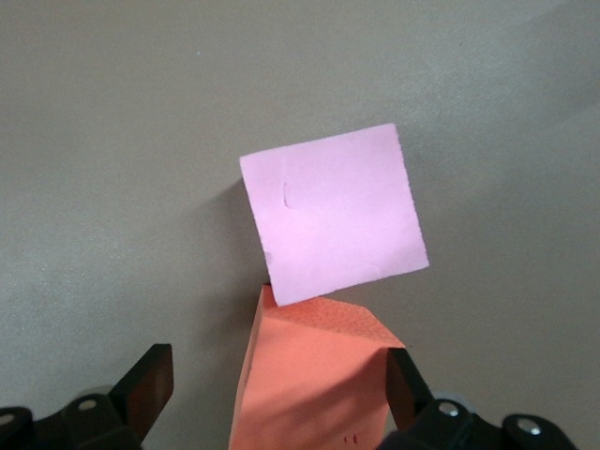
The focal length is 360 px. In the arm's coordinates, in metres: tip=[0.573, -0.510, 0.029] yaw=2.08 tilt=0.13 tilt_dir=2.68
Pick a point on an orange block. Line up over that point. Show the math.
Orange block: at (311, 388)
Spot straight below the gripper: (280, 366)
Error right in the image: about 0.011 m
Error up in the image: about -0.001 m
Image right, in the arm's axes = (cos(yaw), sin(yaw)) = (cos(2.08), sin(2.08)) = (-0.487, 0.873)
Image up, in the arm's axes = (-sin(yaw), cos(yaw)) = (-0.873, -0.487)
Move = error right * image right + error up * image up = 0.011 * (-0.487, 0.873) + (-0.001) * (-0.873, -0.487) = (-0.004, 0.010) m
Target = tip + move = (0.573, -0.510) + (-0.004, 0.010) = (0.569, -0.500) m
Length of the move = sqrt((-0.004)^2 + 0.010^2) = 0.011 m
Already lined up (within 0.02 m)? 0.011 < 0.02, so yes
